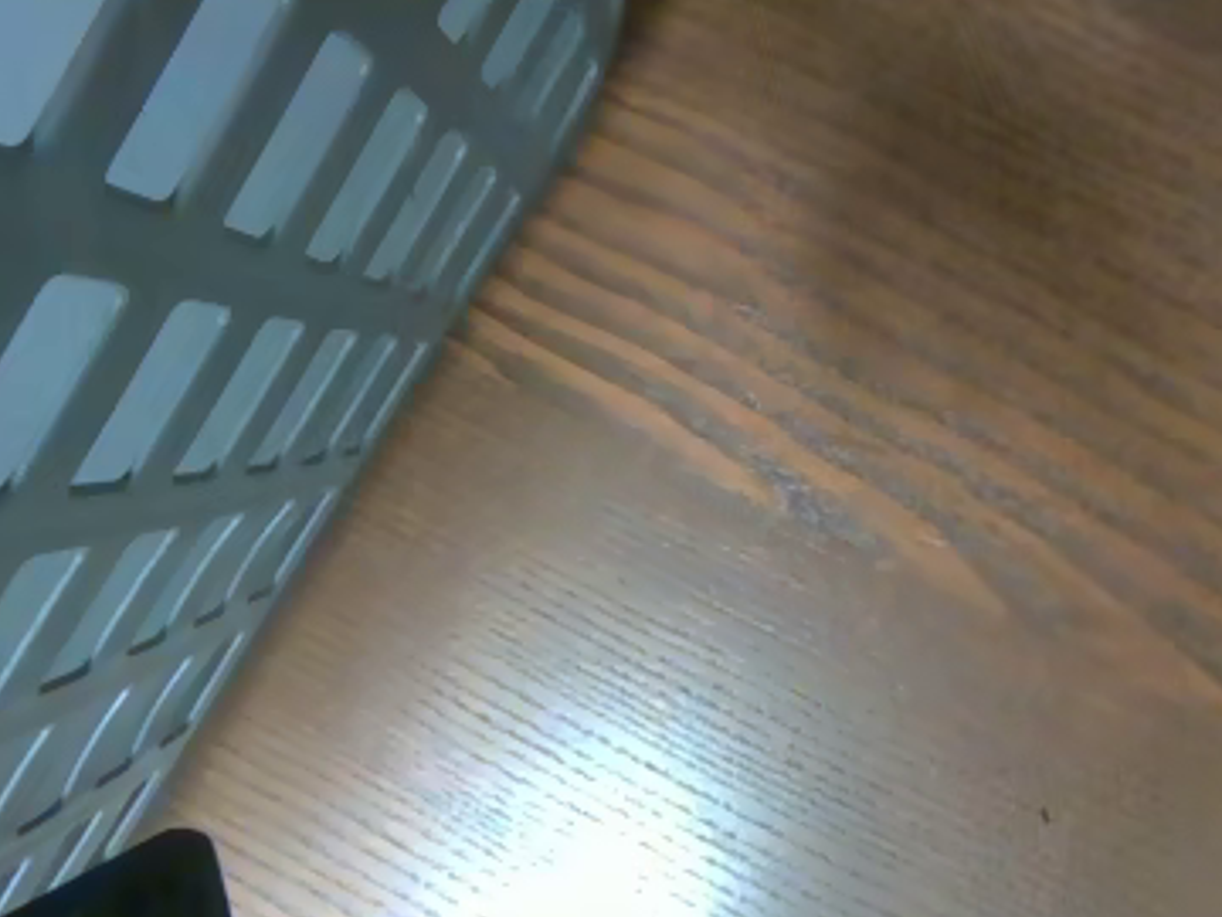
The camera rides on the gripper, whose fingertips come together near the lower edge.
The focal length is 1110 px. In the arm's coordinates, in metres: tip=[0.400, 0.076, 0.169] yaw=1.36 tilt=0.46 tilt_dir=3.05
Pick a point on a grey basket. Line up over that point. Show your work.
Grey basket: at (110, 151)
Going straight down, the gripper lands at: (786, 644)
Gap right in the image ≈ -0.067 m
Gap up in the image ≈ 0.071 m
Image right, in the arm's axes = (cos(yaw), sin(yaw)) = (cos(1.36), sin(1.36)) = (0.209, 0.978)
Image up, in the arm's axes = (-sin(yaw), cos(yaw)) = (-0.978, 0.209)
Move = gap right × image right + gap up × image up = -0.067 × (0.209, 0.978) + 0.071 × (-0.978, 0.209) = (-0.083, -0.051) m
Goal = tip + move = (0.400, 0.076) + (-0.083, -0.051) = (0.317, 0.025) m
Distance to move = √((-0.083)² + (-0.051)²) = 0.097 m
Lined up already (within 0.02 m)? 0.097 ≥ 0.02, so no
